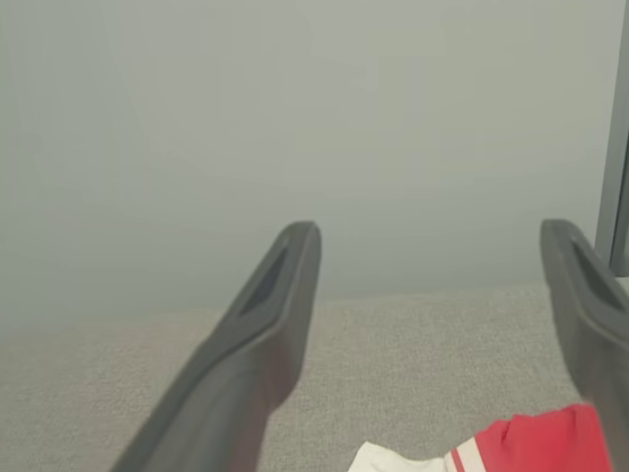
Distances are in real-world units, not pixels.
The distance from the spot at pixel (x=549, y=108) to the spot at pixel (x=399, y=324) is 38.8 cm.
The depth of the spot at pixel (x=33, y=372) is 43.8 cm.
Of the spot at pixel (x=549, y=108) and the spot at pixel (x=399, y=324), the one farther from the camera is the spot at pixel (x=549, y=108).
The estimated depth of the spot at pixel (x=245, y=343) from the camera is 8.2 cm.
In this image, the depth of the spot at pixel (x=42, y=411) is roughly 39.0 cm.
